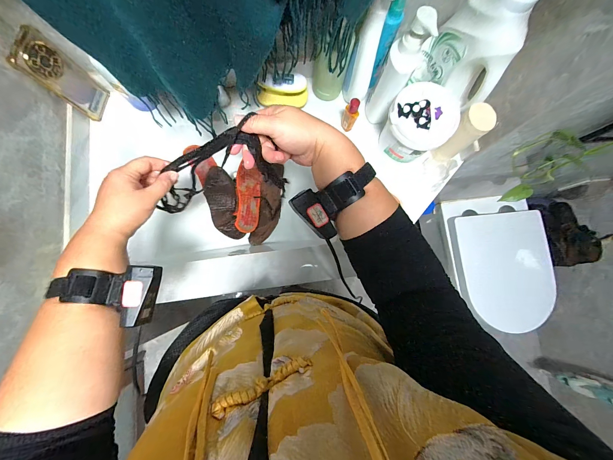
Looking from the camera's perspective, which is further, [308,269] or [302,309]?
[308,269]

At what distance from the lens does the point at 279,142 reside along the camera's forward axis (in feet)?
1.00

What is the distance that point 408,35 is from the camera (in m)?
0.43

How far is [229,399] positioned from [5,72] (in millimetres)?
620

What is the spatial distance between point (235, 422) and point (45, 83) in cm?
67.4

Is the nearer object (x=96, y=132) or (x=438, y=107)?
(x=438, y=107)

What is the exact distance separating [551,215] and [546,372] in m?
0.76

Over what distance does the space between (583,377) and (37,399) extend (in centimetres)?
165.7

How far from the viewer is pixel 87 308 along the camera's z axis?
27.5 centimetres

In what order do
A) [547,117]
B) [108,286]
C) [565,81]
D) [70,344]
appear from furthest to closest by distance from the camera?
[547,117]
[565,81]
[108,286]
[70,344]

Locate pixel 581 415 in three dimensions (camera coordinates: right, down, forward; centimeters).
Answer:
(120.2, 81.2, 113.3)

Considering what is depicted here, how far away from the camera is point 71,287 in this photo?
10.80 inches

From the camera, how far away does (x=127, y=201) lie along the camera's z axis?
323 millimetres

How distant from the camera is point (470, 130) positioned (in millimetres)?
491

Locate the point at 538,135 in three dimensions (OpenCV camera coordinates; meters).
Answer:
(0.458, -0.188, 0.512)

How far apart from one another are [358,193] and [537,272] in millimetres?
1103

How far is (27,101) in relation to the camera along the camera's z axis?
17.81 inches

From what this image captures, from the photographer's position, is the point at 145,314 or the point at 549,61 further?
the point at 549,61

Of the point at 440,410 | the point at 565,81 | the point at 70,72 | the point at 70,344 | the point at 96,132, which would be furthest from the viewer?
the point at 96,132

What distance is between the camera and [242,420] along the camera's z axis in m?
0.19

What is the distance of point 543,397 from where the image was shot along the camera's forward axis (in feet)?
0.69

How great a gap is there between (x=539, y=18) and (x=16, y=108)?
0.87 meters

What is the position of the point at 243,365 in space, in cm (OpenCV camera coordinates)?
(-6.0, 13.0, 24.8)
